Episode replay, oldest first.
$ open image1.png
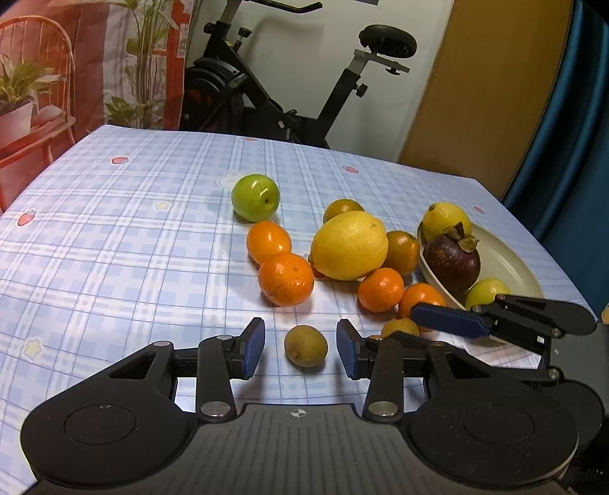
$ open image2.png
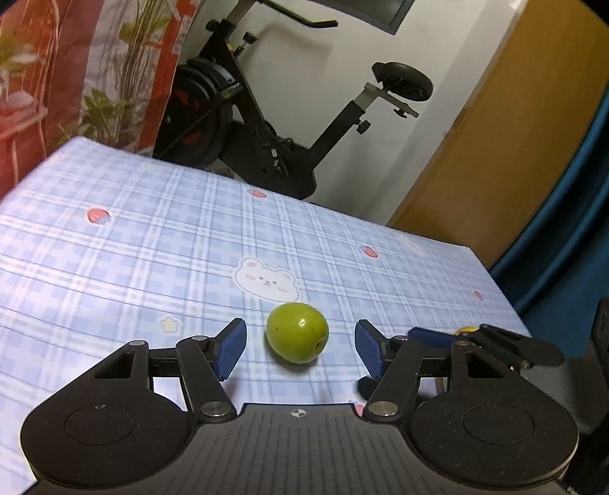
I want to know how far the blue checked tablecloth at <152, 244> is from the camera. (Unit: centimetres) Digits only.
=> 24.7
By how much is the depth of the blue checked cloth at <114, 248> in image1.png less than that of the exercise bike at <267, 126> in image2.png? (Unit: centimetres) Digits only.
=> 56.4
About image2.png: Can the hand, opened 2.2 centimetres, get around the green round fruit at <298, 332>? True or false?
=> false
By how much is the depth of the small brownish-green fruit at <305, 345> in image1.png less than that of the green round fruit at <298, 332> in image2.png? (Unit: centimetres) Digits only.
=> 3.0
